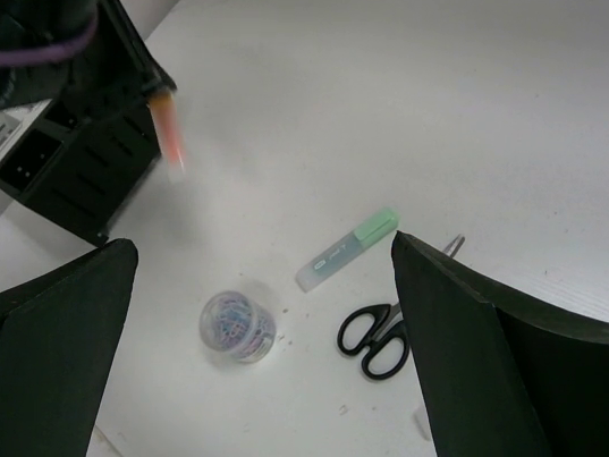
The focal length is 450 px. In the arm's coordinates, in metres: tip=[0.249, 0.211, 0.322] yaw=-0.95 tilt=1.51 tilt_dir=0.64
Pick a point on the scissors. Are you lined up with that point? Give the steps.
Scissors: pixel (388, 326)
Where the gripper would land if it went straight down: (406, 404)
Gap right in the picture: about -0.005 m
Gap up in the picture: about 0.065 m
Picture right, in the arm's axes = (cos(yaw), sin(yaw)) = (cos(-0.95), sin(-0.95)) = (0.582, -0.813)
Picture up, in the arm's axes = (-sin(yaw), cos(yaw)) = (0.813, 0.582)
Move = gap right * picture right + gap up * picture up = -0.005 * (0.582, -0.813) + 0.065 * (0.813, 0.582) = (0.050, 0.042) m
New position = tip + move = (0.249, 0.211) + (0.050, 0.042) = (0.299, 0.253) m
Length of the move = sqrt(0.050^2 + 0.042^2) = 0.065 m
Lined up (within 0.02 m)? 0.065 >= 0.02, so no
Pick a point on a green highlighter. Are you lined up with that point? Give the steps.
Green highlighter: pixel (340, 253)
Where the gripper would land if it went straight down: (406, 404)
Gap right in the picture: about -0.040 m
Gap up in the picture: about 0.140 m
Picture right, in the arm's axes = (cos(yaw), sin(yaw)) = (cos(-0.95), sin(-0.95)) = (0.582, -0.813)
Picture up, in the arm's axes = (-sin(yaw), cos(yaw)) = (0.813, 0.582)
Move = gap right * picture right + gap up * picture up = -0.040 * (0.582, -0.813) + 0.140 * (0.813, 0.582) = (0.091, 0.114) m
New position = tip + move = (0.249, 0.211) + (0.091, 0.114) = (0.340, 0.325) m
Length of the move = sqrt(0.091^2 + 0.114^2) = 0.146 m
Lined up (within 0.02 m)? 0.146 >= 0.02, so no
